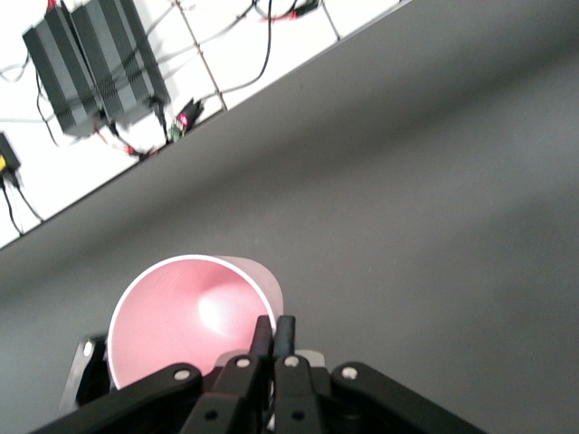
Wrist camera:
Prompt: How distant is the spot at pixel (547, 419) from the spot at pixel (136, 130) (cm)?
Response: 88.2 cm.

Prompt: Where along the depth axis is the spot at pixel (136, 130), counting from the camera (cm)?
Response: 71.8 cm.

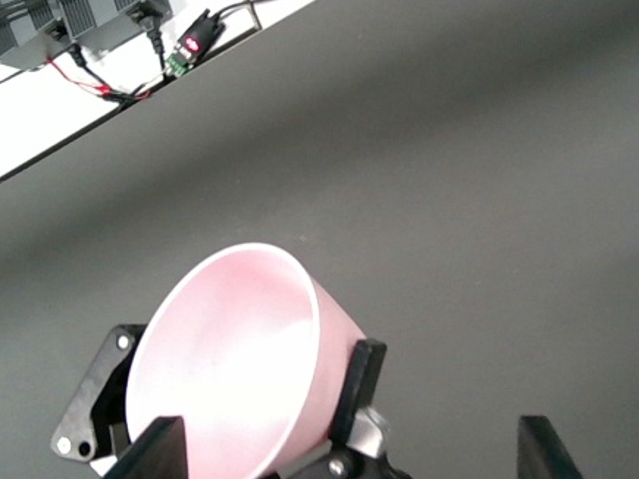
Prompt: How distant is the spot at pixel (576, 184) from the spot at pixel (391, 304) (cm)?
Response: 24.1 cm.

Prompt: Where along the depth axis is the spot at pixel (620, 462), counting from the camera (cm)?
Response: 56.6 cm.

